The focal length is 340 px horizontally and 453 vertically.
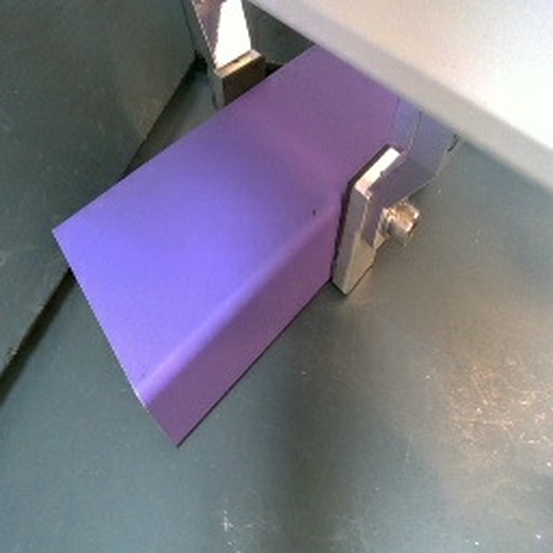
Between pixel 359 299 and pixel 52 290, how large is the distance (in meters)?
0.122

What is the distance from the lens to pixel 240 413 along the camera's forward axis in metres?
0.116

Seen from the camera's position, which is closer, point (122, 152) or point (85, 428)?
point (85, 428)

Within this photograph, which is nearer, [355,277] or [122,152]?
[355,277]

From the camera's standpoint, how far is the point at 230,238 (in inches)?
4.60

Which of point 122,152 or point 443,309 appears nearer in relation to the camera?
point 443,309

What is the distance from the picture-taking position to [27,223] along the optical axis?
130 mm

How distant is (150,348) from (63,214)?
2.92 inches

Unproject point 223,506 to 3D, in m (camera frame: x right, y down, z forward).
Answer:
(-0.014, 0.053, 0.104)

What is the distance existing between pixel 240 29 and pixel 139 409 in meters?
0.126

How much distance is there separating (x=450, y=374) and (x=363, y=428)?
36mm

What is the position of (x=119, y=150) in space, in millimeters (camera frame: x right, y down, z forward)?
(-73, -47, 162)

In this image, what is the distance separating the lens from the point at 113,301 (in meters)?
0.107

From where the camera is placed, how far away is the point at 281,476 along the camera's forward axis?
107 millimetres

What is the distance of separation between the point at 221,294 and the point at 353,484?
0.199 feet

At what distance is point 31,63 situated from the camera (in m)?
0.140

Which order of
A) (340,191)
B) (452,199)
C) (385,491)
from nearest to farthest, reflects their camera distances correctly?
(385,491) → (340,191) → (452,199)

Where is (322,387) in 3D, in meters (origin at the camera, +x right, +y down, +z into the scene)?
(0.019, 0.029, 0.120)

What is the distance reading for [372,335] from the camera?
0.128 meters

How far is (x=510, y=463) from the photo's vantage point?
106 millimetres

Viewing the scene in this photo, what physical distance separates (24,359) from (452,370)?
16.0cm

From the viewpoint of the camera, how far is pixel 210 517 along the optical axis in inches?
4.03

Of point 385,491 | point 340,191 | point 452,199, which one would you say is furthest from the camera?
point 452,199
